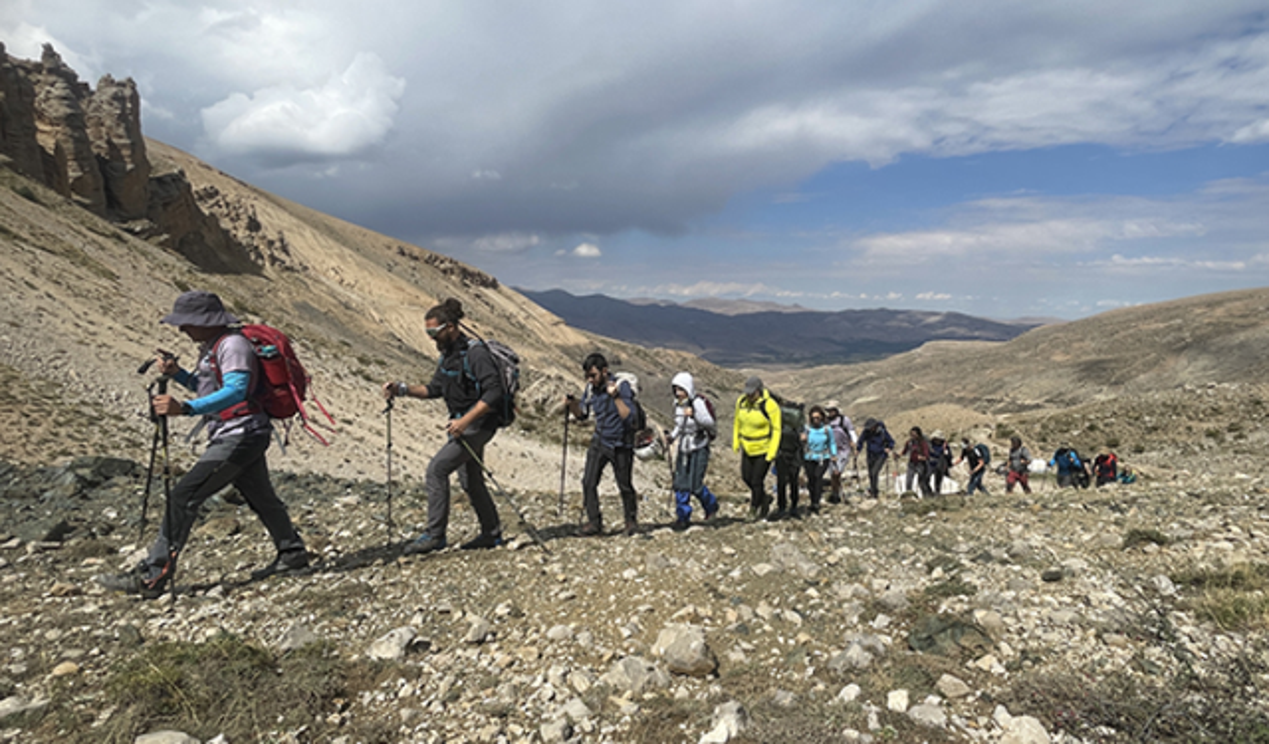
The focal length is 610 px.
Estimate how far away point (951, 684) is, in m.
4.121
